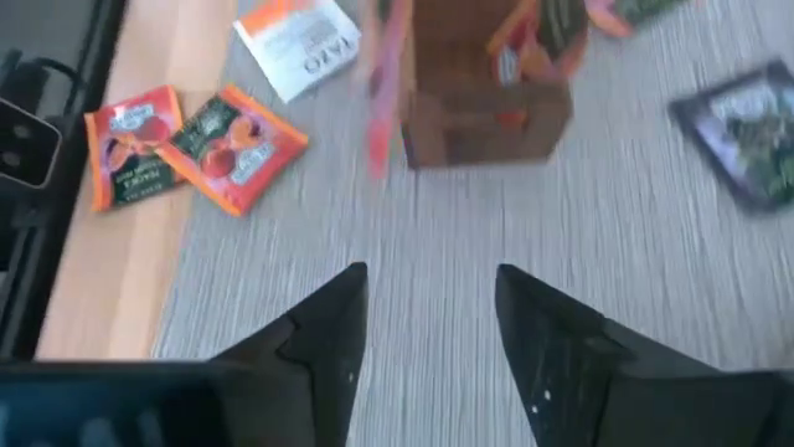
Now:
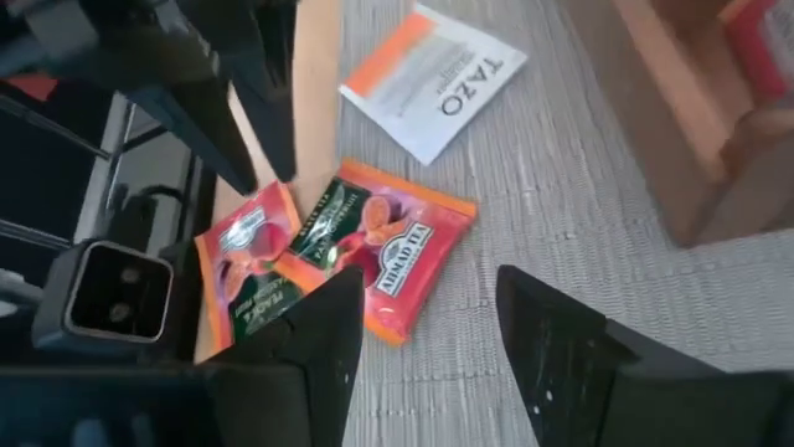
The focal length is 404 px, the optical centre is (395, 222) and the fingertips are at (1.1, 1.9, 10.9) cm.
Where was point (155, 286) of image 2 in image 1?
[43, 144]
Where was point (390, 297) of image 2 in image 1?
[238, 186]
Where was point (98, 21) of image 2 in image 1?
out of view
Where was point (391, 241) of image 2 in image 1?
[247, 149]
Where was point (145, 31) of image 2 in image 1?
out of view
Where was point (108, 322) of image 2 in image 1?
[0, 163]
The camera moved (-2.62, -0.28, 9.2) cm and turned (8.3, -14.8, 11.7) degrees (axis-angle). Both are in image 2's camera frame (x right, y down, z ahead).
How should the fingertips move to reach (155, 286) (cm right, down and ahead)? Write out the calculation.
Match in image 1: (43, 144)
Lens distortion: small
Corrected for the turn = (43, 144) rotated by (-8.3, 14.8, -11.7) degrees = (195, 262)
Disparity in x = 195 - 155 = 40 px
Pixels from centre = 195 - 395 = -200 px
Depth = (focal length · move right - pixels from centre · move ahead) / disparity = (404 · (-2.62) - (-200) · 9.2) / 40 = (-1058.48 - (-1840)) / 40 = 781.52 / 40 = 19.5 cm
Right of the camera = (x - centre x) · depth / focal length = (155 - 395) · 19.5 / 404 = -11.6 cm
Down from the camera = (y - centre y) · depth / focal length = (286 - 222) · 19.5 / 404 = 3.1 cm
From the fingertips = (right, down, depth) - fingertips = (-11.6, 3.1, 19.5) - (1.1, 1.9, 10.9) = (-12.7, 1.2, 8.6) cm
If I closed now, would that point be between the fingertips? no
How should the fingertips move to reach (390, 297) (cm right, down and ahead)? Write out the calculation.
Match in image 1: (238, 186)
Lens distortion: small
Corrected for the turn = (238, 186) rotated by (-8.3, 14.8, -11.7) degrees = (351, 265)
Disparity in x = 351 - 390 = -39 px
Pixels from centre = 351 - 395 = -44 px
Depth = (focal length · move right - pixels from centre · move ahead) / disparity = (404 · (-2.62) - (-44) · 9.2) / (-39) = (-1058.48 - (-404.8)) / (-39) = -653.68 / (-39) = 16.8 cm
Right of the camera = (x - centre x) · depth / focal length = (390 - 395) · 16.8 / 404 = -0.2 cm
Down from the camera = (y - centre y) · depth / focal length = (297 - 222) · 16.8 / 404 = 3.1 cm
From the fingertips = (right, down, depth) - fingertips = (-0.2, 3.1, 16.8) - (1.1, 1.9, 10.9) = (-1.3, 1.2, 5.9) cm
If I closed now, would that point be between the fingertips? no
